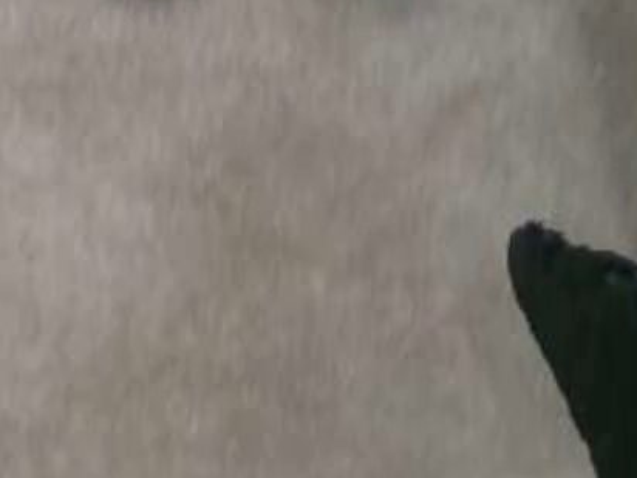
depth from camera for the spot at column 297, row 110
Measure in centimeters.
45 cm.

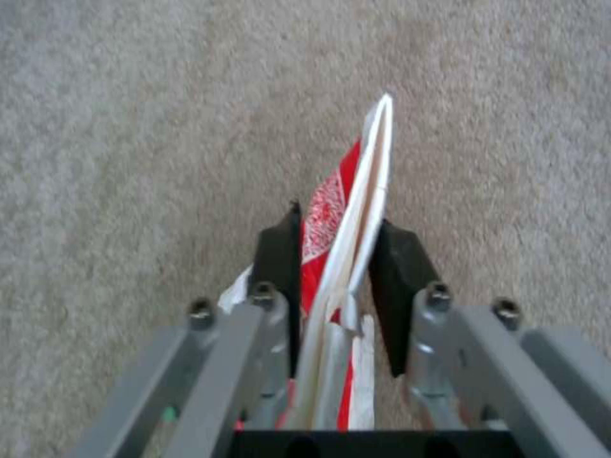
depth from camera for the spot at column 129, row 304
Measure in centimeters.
16 cm.

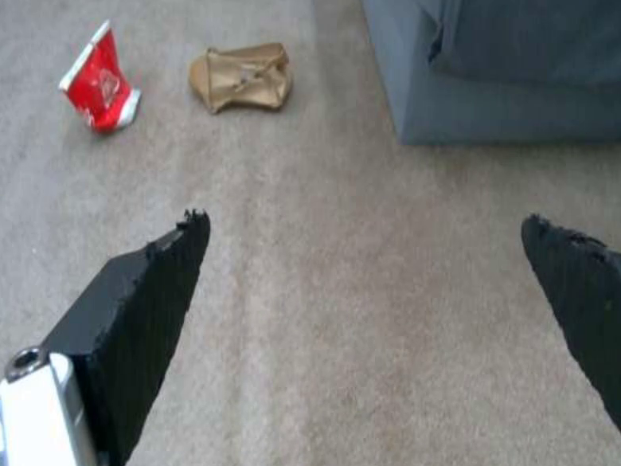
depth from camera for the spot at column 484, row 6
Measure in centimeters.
43 cm.

